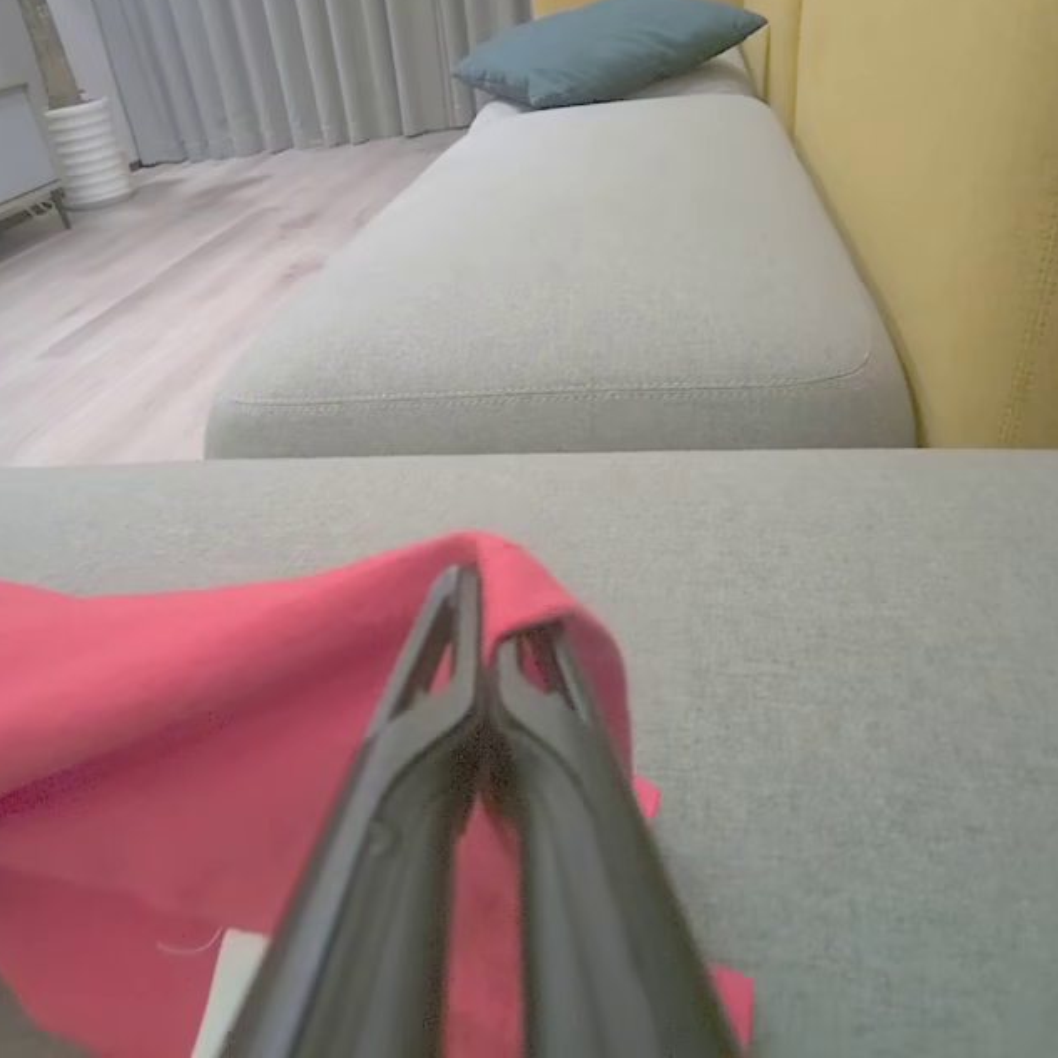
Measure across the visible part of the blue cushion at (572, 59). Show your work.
True size ≈ 50.0 cm
Opposite edges: (480, 89), (735, 8)
Size in the image = sqrt((735 - 480)^2 + (89 - 8)^2) = 268 px
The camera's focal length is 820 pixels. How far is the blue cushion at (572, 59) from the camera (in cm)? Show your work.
Depth = focal length * true size / size in the image = 820 * 50.0 / 268 = 153.0 cm
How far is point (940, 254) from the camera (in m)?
0.554
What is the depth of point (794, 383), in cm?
57.2
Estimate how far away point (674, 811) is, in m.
0.243
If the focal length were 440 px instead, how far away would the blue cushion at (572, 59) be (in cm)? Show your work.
Depth = focal length * true size / size in the image = 440 * 50.0 / 268 = 82.1 cm
